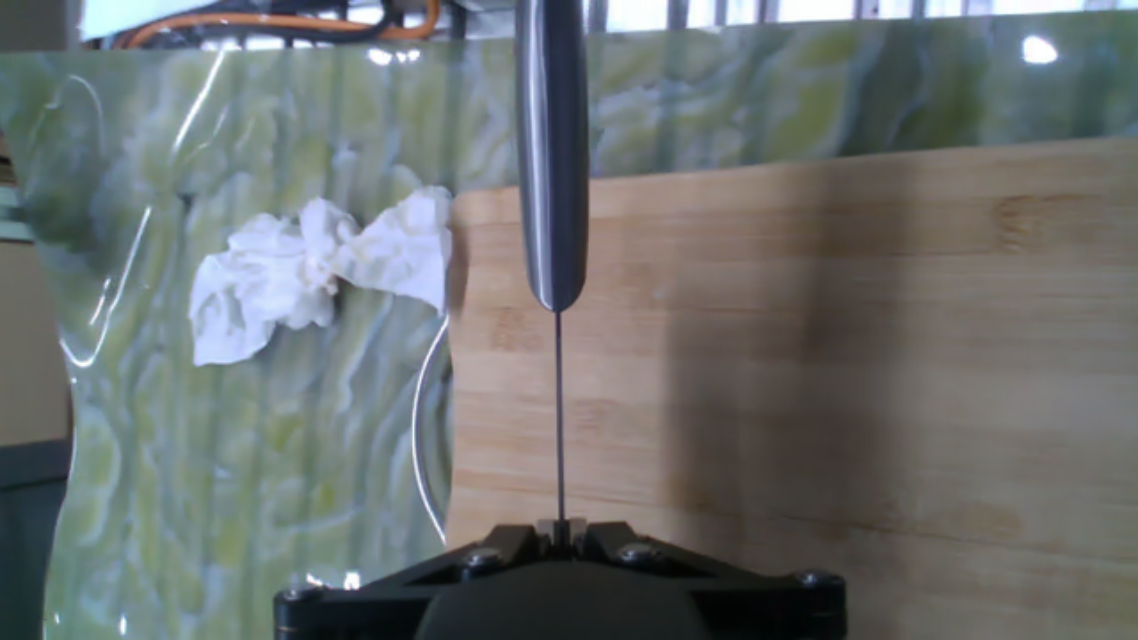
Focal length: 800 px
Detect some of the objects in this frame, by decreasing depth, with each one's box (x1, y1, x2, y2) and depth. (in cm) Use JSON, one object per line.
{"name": "crumpled white tissue", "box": [188, 187, 452, 366], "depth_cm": 45.3}
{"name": "wooden cutting board", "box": [448, 139, 1138, 640], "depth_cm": 29.4}

